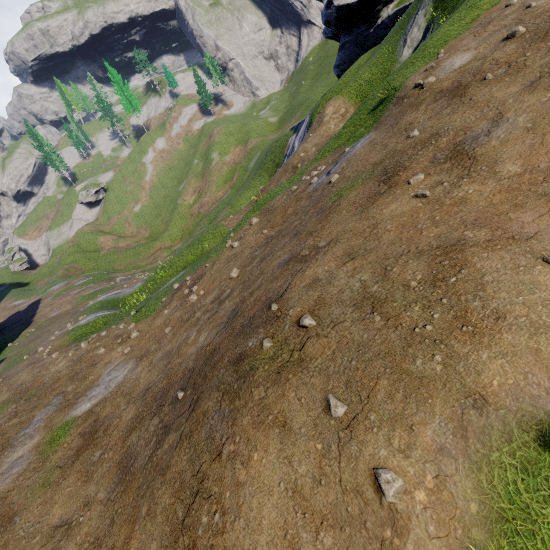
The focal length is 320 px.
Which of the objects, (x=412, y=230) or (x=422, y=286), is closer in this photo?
(x=422, y=286)

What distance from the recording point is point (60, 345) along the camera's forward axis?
1498 centimetres

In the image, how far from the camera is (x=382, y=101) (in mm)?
11104

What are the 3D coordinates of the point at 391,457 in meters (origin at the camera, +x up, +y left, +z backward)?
(-1.66, -1.05, -2.93)

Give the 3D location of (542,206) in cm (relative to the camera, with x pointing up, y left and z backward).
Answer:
(89, -346, -429)

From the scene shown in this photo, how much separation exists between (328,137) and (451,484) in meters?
19.0

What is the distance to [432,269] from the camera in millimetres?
4017

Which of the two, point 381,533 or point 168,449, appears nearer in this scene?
point 381,533

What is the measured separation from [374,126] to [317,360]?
9039 mm

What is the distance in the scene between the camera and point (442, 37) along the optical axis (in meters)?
11.2

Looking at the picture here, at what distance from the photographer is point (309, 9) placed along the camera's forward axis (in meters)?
66.5

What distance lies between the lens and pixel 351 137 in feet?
37.6

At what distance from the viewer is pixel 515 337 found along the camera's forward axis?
3.02 m

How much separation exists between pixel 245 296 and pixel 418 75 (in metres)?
8.72

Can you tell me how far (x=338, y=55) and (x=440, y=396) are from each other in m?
35.1

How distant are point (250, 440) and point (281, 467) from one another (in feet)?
1.69

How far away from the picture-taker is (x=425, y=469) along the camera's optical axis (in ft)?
9.26

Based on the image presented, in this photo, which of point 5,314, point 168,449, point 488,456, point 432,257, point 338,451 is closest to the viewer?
point 488,456

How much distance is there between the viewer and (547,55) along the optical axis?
6.60 metres

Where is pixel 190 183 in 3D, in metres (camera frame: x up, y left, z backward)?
(18.11, 16.86, -63.05)

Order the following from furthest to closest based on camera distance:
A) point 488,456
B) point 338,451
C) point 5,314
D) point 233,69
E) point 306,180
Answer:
point 233,69
point 5,314
point 306,180
point 338,451
point 488,456

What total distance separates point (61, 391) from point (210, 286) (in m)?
6.07

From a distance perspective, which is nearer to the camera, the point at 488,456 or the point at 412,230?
the point at 488,456
